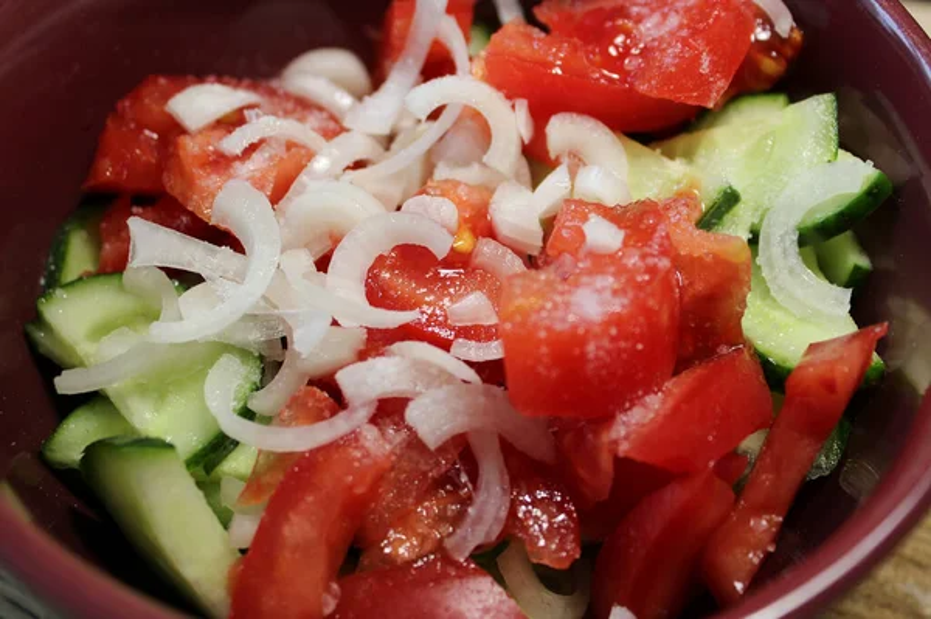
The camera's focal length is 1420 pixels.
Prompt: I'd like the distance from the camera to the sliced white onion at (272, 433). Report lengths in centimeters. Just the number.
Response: 22.4

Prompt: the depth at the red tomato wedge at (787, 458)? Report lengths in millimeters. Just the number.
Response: 227

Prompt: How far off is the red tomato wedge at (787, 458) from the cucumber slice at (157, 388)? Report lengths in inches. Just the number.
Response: 4.2

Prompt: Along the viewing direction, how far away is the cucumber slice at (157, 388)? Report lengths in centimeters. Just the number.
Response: 24.3

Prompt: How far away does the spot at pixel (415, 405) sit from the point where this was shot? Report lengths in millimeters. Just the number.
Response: 223

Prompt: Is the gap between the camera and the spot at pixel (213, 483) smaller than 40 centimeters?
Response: yes

